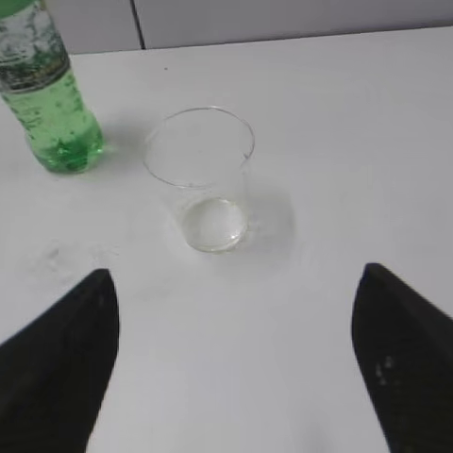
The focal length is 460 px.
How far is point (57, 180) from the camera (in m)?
0.403
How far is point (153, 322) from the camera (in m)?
0.321
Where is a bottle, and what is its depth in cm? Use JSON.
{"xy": [11, 35], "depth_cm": 29.8}
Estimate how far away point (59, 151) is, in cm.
38.8
